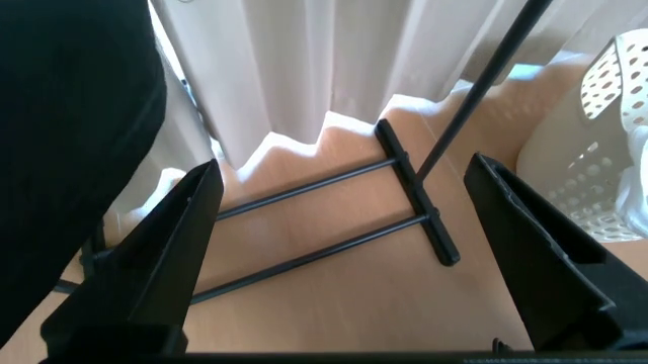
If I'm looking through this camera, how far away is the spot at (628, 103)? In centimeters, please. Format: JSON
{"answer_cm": 52.0}
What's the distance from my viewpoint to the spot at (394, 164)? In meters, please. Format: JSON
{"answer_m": 0.879}
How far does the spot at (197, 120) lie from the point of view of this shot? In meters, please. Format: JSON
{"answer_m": 0.641}
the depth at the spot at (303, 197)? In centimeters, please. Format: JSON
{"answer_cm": 84.4}
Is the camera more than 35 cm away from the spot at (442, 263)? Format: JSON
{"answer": true}
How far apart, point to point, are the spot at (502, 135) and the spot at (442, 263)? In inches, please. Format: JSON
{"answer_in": 17.1}
